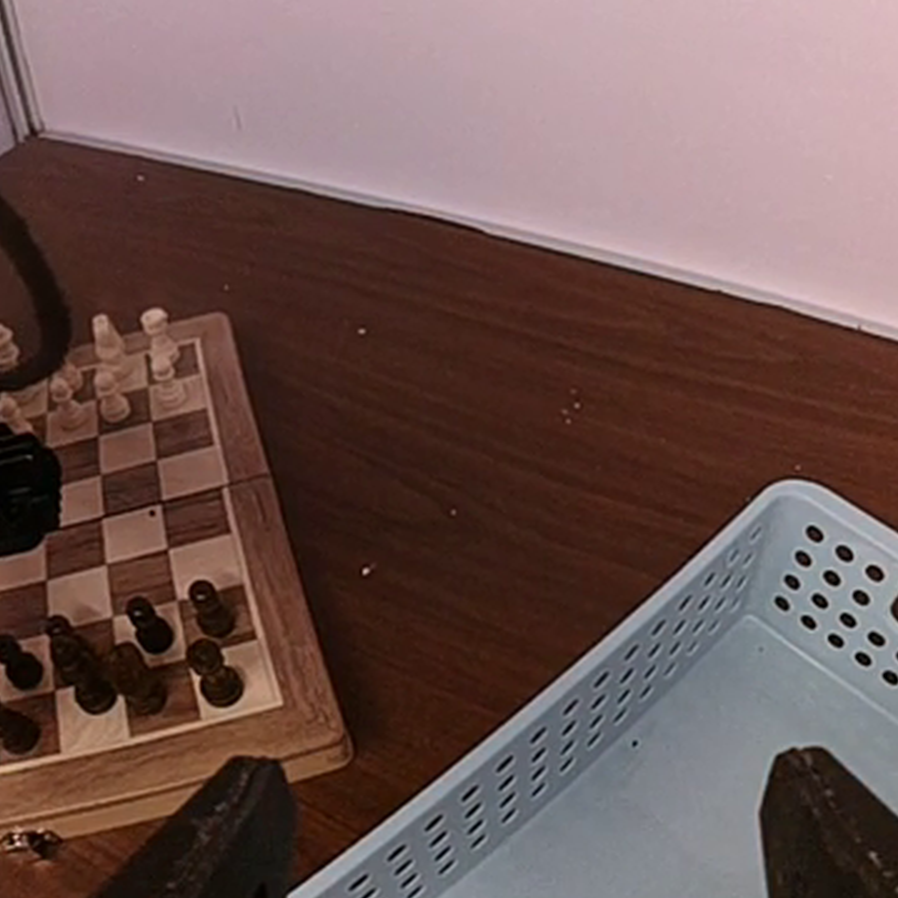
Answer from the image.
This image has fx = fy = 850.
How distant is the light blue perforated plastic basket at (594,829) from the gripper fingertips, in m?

0.235 m

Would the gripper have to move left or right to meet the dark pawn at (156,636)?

left

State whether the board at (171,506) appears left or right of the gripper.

left

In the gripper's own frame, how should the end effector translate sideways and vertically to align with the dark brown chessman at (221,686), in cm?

11.6 cm to the left, 15.4 cm down

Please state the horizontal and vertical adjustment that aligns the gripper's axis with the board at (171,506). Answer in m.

0.166 m to the left, 0.133 m down

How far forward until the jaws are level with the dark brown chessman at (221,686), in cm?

15.9 cm

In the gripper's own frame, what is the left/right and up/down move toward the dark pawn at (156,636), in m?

0.149 m to the left, 0.147 m down

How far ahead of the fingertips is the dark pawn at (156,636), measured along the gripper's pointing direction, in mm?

177 mm

